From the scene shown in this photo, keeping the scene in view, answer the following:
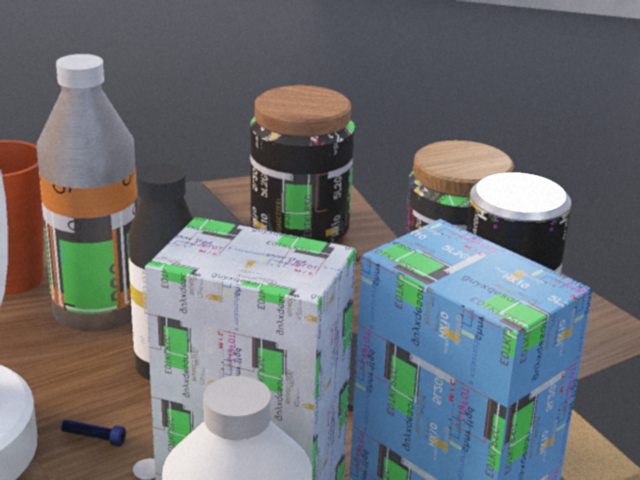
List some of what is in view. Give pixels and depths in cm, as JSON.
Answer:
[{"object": "bottle", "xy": [87, 200], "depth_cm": 74.9}, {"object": "coin", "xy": [144, 469], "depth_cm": 66.5}]

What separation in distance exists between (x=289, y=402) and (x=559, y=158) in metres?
2.48

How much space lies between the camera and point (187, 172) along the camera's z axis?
2784 millimetres

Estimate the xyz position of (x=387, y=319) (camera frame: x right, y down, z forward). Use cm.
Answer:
(3.4, 4.0, 56.6)

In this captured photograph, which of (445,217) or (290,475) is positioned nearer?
(290,475)

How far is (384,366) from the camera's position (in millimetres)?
580

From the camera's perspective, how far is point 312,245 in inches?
22.59

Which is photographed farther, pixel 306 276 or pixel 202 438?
pixel 306 276

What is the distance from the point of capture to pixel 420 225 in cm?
84.5

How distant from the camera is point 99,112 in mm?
740

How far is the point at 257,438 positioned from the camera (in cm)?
50.0

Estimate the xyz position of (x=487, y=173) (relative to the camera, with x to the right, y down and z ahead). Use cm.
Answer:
(12.4, -4.9, 82.5)

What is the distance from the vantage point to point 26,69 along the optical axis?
3398mm

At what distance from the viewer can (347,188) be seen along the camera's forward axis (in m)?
0.91

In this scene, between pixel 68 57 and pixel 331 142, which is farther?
pixel 331 142

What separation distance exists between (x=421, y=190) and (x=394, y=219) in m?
1.76

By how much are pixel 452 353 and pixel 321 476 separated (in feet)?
0.36

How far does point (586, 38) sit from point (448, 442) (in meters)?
3.48
